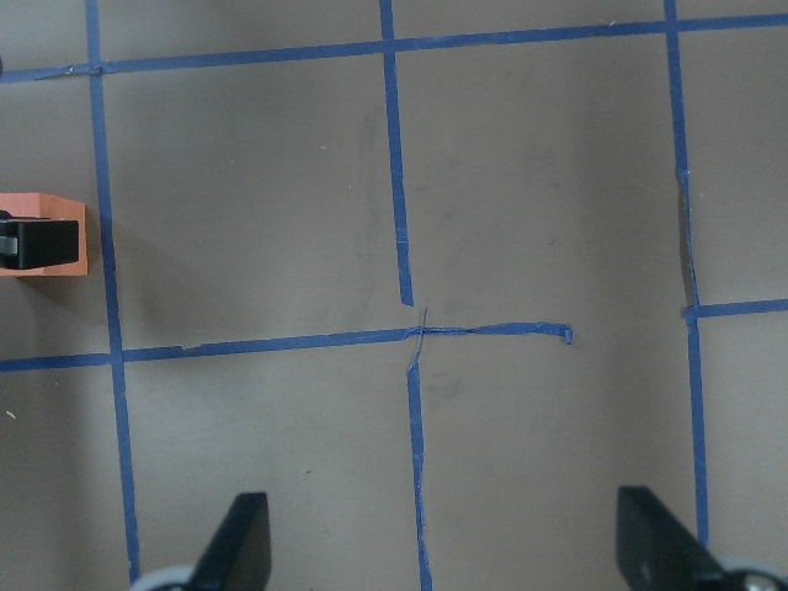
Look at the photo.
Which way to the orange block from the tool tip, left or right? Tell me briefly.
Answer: Pretty sure it's left.
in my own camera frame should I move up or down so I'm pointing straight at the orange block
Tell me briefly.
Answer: Up, toward the orange block.
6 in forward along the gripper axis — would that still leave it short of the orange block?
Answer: Yes.
